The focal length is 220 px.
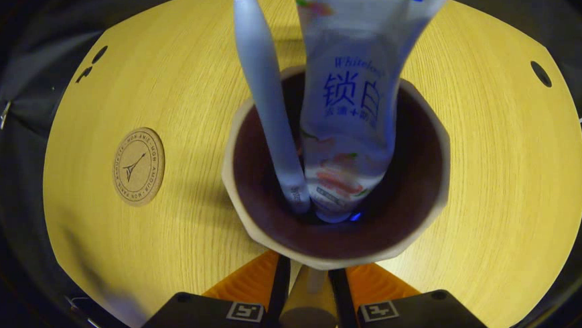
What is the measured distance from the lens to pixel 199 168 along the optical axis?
176 millimetres

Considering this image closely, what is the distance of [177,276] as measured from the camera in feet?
0.530

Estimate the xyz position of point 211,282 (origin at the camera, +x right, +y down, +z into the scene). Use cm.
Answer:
(-7.3, 12.0, 15.6)

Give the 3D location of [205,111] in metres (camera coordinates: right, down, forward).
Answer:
(-0.082, -0.055, 0.187)

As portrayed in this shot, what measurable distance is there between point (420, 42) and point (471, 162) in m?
0.151

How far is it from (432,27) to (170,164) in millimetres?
338

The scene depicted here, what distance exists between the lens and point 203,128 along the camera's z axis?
183 mm

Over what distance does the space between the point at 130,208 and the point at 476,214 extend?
0.337 meters

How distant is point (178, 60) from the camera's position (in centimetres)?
21.0

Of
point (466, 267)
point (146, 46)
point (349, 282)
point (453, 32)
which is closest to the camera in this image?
point (349, 282)

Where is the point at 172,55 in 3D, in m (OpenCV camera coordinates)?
(-0.157, -0.155, 0.215)

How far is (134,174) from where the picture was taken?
0.605 feet

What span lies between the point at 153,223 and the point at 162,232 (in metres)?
0.015

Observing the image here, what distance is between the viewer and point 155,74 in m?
0.212

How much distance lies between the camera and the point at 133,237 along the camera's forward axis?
0.176 meters

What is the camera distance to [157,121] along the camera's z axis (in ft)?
0.640

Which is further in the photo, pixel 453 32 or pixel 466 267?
pixel 453 32

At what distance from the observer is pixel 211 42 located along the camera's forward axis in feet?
0.678

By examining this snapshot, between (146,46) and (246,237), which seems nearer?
(246,237)

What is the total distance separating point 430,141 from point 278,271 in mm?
98

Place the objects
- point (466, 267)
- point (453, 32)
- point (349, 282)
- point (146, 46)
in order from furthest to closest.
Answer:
point (146, 46) > point (453, 32) > point (466, 267) > point (349, 282)

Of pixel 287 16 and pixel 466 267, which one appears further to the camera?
pixel 287 16

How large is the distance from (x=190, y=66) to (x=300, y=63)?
0.416 ft
